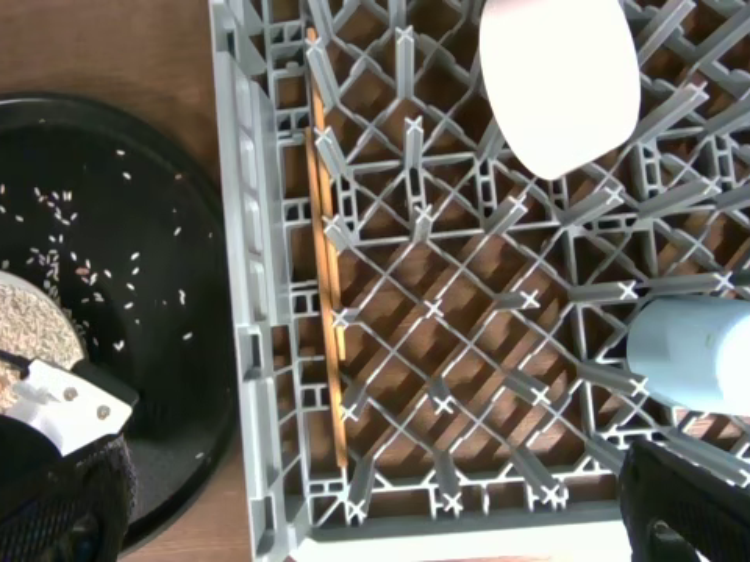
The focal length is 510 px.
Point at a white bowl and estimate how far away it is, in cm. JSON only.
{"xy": [558, 78], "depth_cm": 27.2}
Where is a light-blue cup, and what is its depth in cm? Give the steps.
Location: (727, 358)
Edge pixels: (723, 413), (733, 300)
Apparent size = √((733 − 723)² + (413 − 300)²) = 113 px
True size ≈ 6.2 cm
Depth = focal length × true size / apparent size = 510 × 6.2 / 113 = 28.0 cm
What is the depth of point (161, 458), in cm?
38.1
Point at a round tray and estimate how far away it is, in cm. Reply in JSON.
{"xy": [92, 234], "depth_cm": 39.4}
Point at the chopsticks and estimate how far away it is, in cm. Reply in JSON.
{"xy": [328, 281], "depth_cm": 36.6}
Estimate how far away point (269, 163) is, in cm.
35.1
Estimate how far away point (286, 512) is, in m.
0.332
